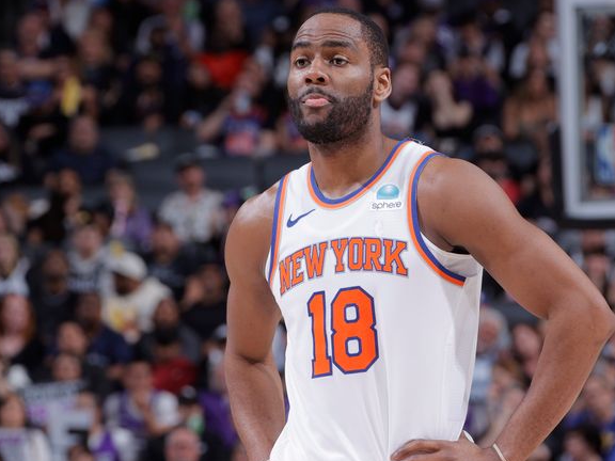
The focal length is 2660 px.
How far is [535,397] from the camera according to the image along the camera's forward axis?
6.85 m

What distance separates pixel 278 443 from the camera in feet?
25.1

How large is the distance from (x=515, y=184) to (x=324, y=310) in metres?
15.9

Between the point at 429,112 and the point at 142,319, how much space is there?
14.6 feet

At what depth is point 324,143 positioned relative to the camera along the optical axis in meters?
7.35

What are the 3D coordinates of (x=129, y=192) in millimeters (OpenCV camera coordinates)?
(-1573, -335, 23554)

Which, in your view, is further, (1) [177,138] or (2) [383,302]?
(1) [177,138]

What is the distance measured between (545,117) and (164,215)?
3649mm

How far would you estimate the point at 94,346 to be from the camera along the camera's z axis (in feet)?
68.7

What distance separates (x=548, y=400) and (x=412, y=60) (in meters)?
18.6

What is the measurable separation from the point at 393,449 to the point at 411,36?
19.2 metres

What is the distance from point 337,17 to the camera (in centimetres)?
726

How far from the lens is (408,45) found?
2545 cm

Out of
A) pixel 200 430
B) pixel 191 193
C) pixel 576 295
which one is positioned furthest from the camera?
pixel 191 193

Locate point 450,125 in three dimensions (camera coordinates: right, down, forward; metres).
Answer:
(1.32, -0.97, 24.66)

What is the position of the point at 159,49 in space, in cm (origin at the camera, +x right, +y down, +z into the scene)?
(-147, -180, 2653)

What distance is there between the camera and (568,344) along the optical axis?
6.75m

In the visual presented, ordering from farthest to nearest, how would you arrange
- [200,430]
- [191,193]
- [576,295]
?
1. [191,193]
2. [200,430]
3. [576,295]

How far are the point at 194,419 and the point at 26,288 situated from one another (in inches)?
127

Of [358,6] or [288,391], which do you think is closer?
[288,391]

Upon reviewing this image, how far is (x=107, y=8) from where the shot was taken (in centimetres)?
2794

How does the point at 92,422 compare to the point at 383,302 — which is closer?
the point at 383,302

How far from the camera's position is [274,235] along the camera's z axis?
761 centimetres
